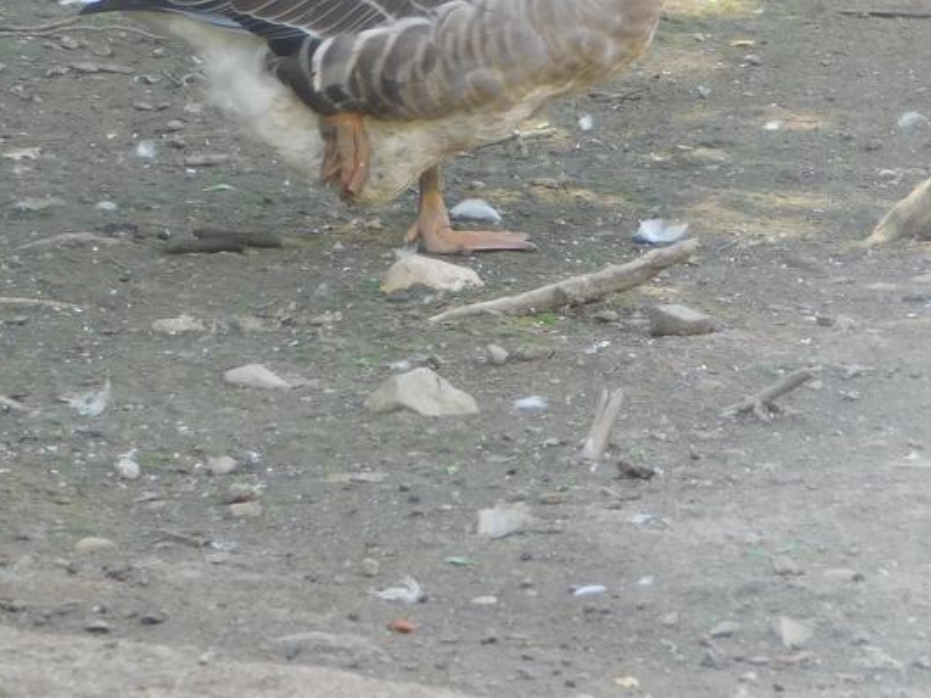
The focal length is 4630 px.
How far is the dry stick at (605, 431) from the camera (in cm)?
891.4
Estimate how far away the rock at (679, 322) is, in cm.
1000.8
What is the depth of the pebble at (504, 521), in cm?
818.7
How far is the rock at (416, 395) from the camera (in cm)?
919.5
